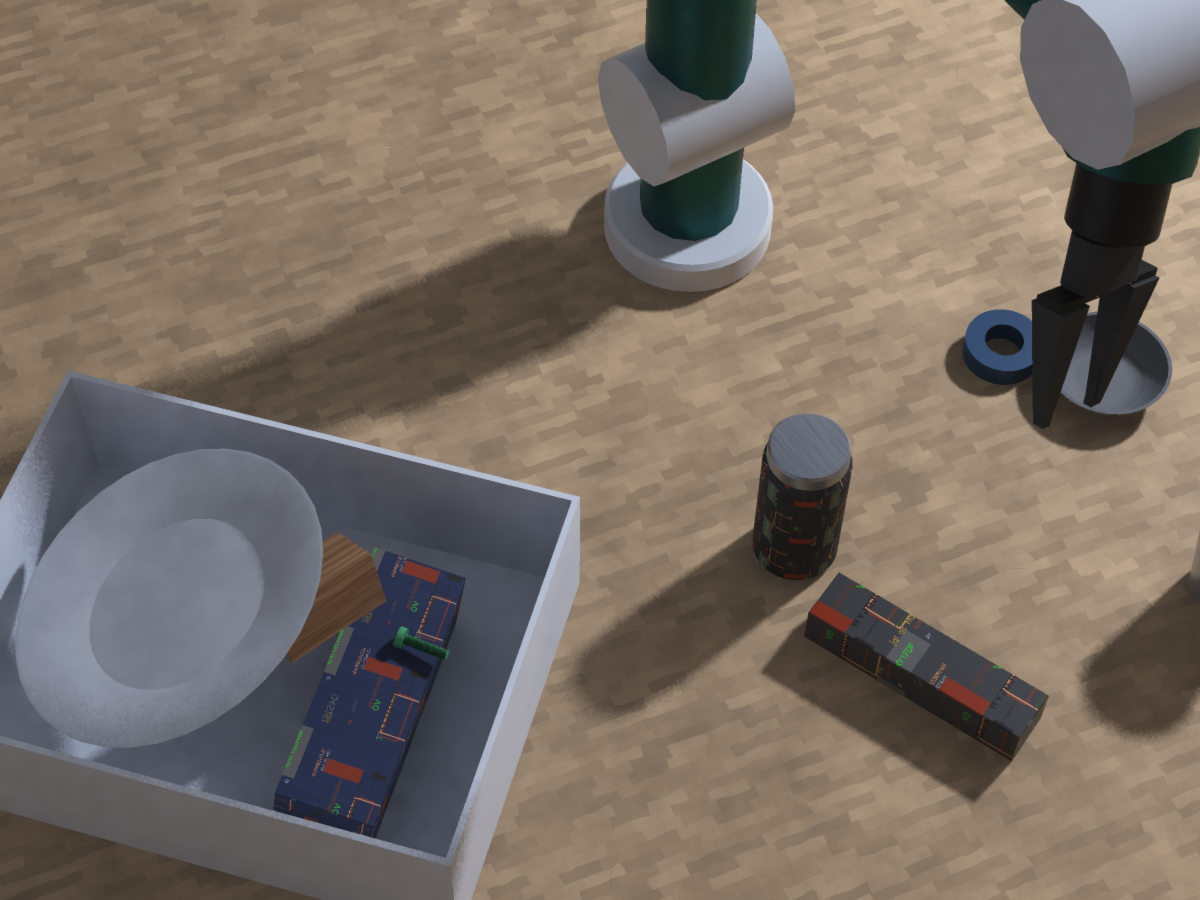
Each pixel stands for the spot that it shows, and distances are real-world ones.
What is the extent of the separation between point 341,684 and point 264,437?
0.690ft

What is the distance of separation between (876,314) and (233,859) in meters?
0.701

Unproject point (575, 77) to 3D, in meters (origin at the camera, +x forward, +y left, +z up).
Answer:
(2.048, 0.022, 0.334)

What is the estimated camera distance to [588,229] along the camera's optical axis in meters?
1.948

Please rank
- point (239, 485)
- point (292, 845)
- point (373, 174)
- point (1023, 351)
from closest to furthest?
1. point (292, 845)
2. point (239, 485)
3. point (1023, 351)
4. point (373, 174)

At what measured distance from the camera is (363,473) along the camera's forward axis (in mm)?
1700

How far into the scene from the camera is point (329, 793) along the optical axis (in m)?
1.558

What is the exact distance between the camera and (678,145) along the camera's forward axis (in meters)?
1.760

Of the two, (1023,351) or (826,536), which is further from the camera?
(1023,351)

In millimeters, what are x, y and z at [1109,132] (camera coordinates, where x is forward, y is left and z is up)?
(1339, -299, 186)

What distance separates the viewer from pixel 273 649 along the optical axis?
155.4cm

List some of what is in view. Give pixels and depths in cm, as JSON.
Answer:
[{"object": "jar", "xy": [802, 496], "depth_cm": 165.2}]

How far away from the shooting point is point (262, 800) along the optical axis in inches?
64.59

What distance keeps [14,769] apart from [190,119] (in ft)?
2.234

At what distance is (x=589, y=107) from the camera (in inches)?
79.82

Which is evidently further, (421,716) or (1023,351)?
(1023,351)

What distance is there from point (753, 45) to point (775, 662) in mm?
478

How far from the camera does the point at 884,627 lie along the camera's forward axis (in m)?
1.687
